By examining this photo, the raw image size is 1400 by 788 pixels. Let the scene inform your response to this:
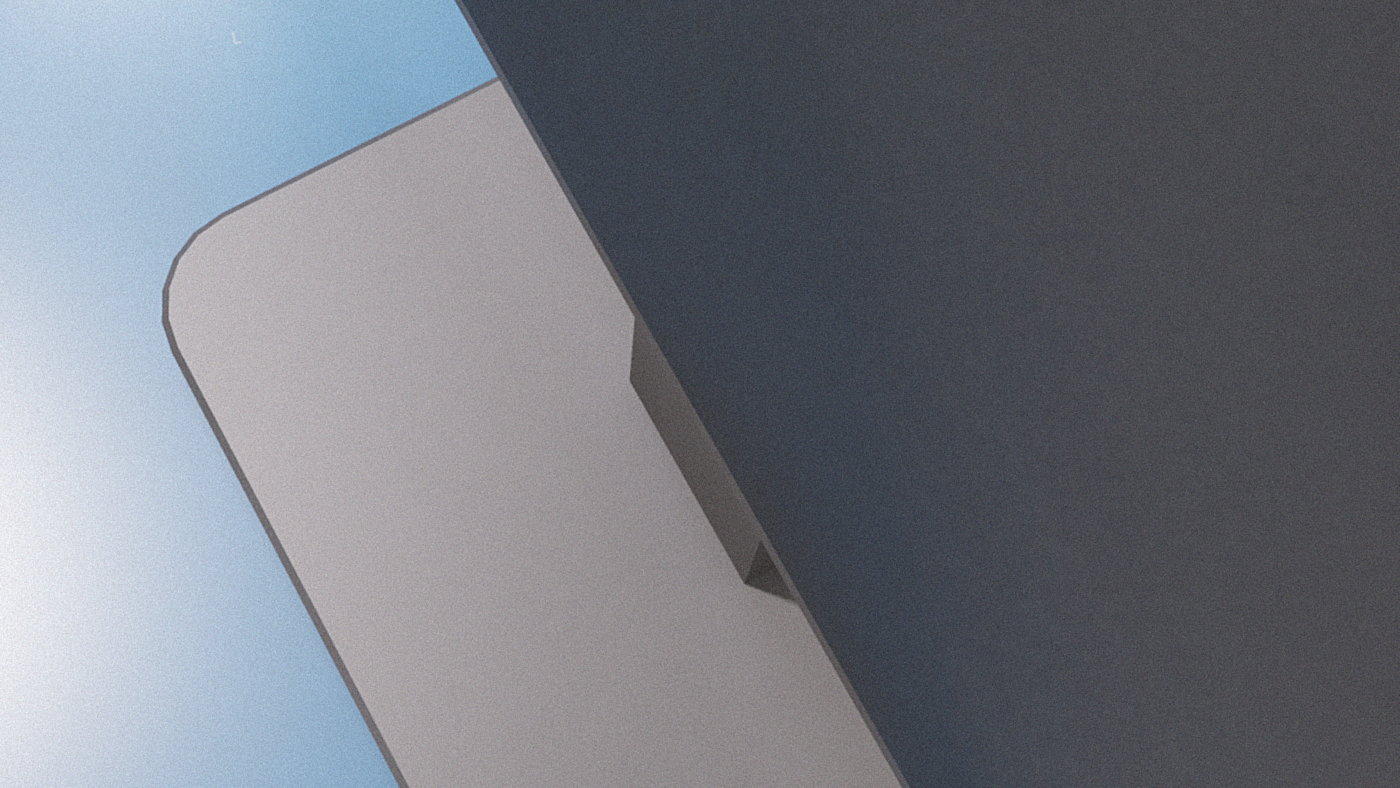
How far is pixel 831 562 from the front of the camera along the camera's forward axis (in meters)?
0.415

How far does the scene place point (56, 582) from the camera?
1.918 ft

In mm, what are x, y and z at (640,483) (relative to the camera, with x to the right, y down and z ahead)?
(-14, 21, 587)

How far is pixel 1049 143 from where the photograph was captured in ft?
0.735

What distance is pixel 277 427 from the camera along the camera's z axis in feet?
1.923

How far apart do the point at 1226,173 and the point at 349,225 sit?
42.6cm

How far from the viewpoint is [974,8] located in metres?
0.225

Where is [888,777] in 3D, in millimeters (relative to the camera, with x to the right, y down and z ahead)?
(43, 87, 573)

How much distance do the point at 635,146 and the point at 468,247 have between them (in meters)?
0.208

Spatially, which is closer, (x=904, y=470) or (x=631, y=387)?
(x=904, y=470)

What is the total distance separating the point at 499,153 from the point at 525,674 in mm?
125

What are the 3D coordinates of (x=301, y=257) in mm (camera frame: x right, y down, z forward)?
(-94, -32, 597)

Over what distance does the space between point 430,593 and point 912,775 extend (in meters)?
0.170

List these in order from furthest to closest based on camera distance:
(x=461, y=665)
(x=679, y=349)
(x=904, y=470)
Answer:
(x=461, y=665)
(x=679, y=349)
(x=904, y=470)

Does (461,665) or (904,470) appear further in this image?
(461,665)

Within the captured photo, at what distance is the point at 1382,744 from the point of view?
8.67 inches

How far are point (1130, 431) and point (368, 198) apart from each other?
38.2 cm

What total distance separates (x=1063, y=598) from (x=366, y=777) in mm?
314

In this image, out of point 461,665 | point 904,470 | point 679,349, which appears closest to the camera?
point 904,470

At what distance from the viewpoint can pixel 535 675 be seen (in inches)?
22.62

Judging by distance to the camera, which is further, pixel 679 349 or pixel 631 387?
pixel 631 387

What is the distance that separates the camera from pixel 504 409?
23.22 inches

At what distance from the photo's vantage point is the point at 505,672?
1.885ft
